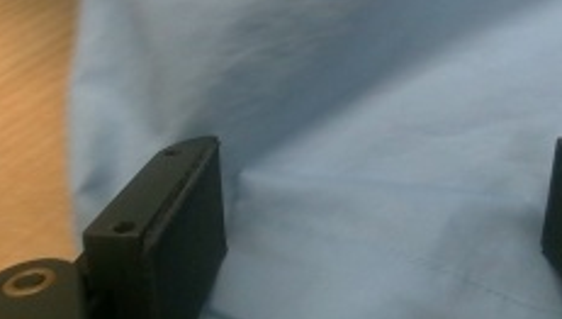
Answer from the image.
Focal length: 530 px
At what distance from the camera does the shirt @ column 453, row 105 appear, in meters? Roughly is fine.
About 0.10 meters.
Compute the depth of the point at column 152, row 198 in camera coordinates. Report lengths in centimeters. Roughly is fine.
About 7 centimeters.
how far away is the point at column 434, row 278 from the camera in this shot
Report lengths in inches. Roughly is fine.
About 3 inches.
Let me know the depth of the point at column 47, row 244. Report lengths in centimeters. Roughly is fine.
About 11 centimeters.
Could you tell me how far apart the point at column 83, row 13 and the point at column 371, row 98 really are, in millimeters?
About 61 millimeters.
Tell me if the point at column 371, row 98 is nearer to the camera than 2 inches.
No.
